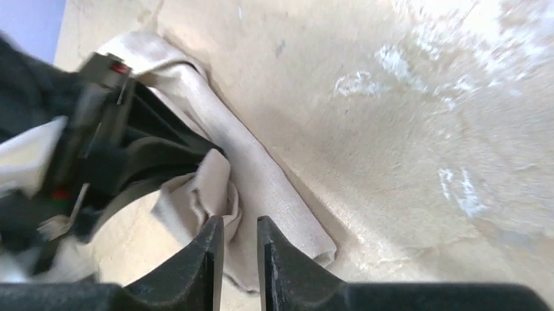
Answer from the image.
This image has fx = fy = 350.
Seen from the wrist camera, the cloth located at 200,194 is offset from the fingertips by 22 millimeters left.
